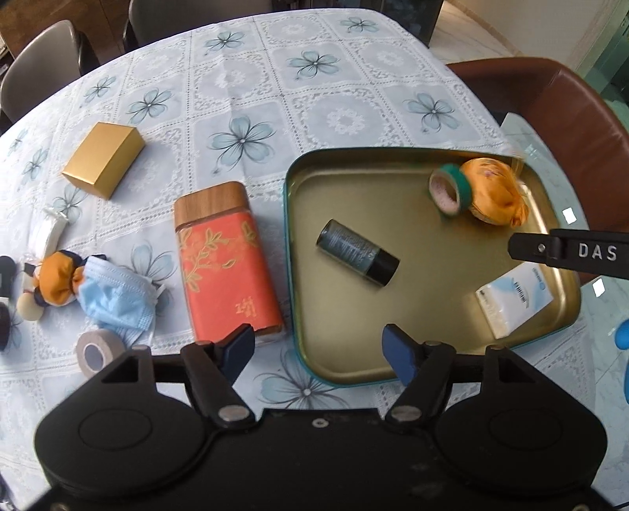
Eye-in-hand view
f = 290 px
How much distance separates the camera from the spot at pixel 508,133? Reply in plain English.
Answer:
Maybe 56.0 inches.
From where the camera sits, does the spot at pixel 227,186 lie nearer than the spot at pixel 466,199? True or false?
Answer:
True.
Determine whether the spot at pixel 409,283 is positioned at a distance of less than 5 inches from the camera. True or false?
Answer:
False.
